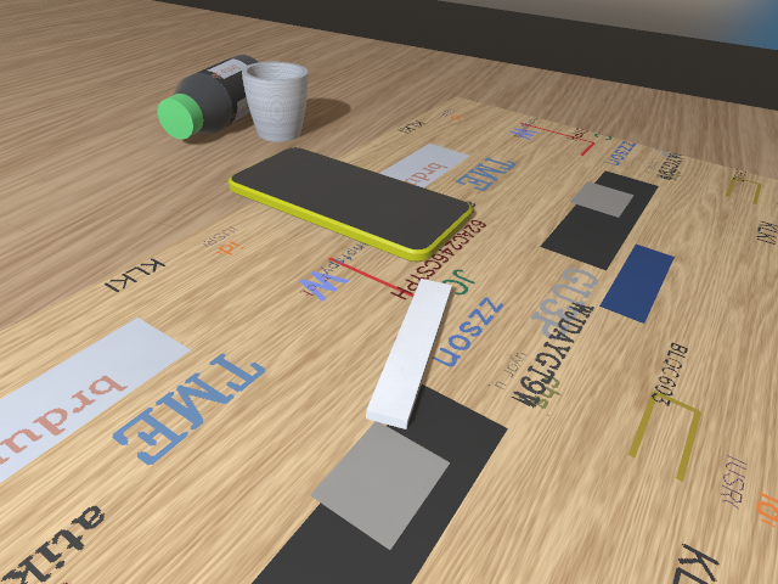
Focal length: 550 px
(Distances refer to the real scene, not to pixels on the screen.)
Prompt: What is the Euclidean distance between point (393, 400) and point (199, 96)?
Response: 30 centimeters

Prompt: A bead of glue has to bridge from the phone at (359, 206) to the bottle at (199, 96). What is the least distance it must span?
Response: 6 centimeters

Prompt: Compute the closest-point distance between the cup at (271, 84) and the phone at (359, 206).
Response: 3 centimeters

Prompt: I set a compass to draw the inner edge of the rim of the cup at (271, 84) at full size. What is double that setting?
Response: 4 centimeters

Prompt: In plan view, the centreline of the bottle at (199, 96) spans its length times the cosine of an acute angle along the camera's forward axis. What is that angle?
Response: 16°

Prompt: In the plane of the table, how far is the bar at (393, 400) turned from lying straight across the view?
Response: 74°

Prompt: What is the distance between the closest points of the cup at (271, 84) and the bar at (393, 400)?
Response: 21 centimeters

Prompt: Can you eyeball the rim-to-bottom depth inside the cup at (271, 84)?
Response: 5 centimeters

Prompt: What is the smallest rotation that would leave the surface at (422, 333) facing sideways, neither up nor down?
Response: 90°

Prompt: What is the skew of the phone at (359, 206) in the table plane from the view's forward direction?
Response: 61°

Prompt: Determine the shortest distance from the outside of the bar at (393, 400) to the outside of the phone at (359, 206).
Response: 2 centimeters

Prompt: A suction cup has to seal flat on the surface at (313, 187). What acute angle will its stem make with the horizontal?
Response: 90°

